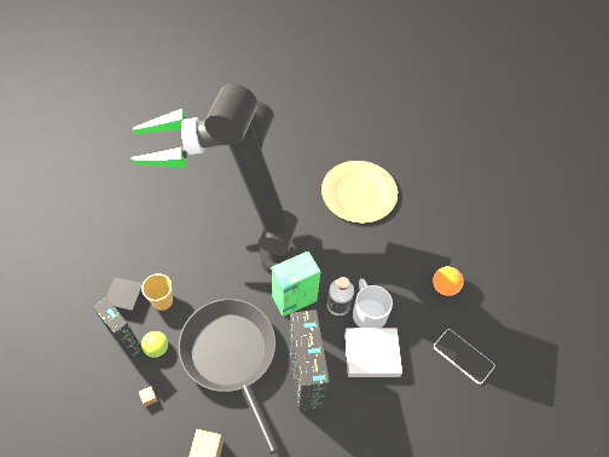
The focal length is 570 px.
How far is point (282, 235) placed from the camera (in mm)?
1422

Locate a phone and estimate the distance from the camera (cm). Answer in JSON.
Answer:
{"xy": [464, 356], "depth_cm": 145.5}

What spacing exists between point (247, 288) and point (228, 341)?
0.158 meters

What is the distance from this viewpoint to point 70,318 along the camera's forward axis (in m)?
1.475

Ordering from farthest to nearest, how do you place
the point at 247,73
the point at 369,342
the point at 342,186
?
the point at 247,73 > the point at 342,186 > the point at 369,342

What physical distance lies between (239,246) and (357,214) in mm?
349

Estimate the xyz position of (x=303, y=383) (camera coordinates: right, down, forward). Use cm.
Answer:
(-0.2, 32.6, 120.1)

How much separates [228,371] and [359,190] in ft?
2.161

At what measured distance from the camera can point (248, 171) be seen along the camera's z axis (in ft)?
4.033

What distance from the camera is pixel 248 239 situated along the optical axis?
161.9 cm

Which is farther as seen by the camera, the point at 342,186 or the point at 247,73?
the point at 247,73

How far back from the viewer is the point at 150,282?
57.68 inches

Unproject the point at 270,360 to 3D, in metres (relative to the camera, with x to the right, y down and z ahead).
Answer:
(-0.084, 0.323, 1.392)

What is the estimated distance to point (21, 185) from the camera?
5.548 feet

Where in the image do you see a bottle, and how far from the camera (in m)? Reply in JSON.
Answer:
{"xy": [340, 296], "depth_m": 1.424}

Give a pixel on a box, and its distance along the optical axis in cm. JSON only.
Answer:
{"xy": [117, 327], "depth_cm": 128.7}

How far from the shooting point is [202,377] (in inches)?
54.94

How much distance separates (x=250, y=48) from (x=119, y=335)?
1165 mm

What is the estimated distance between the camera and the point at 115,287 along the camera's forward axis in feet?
4.853
